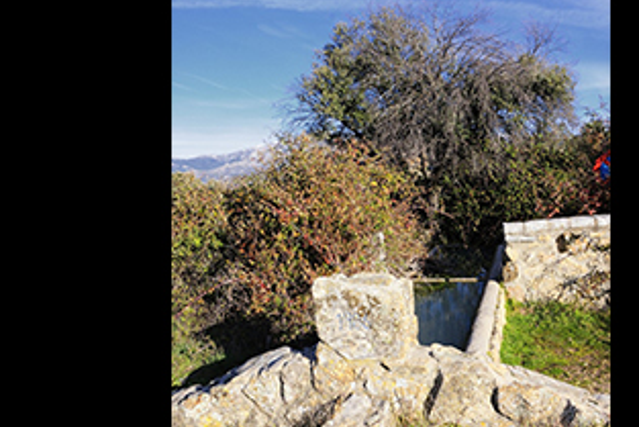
Estimate the camera's range to the weathered rock at (372, 387). A rough figure will do. Spell it out.
=> Four hundred thirty-four centimetres.
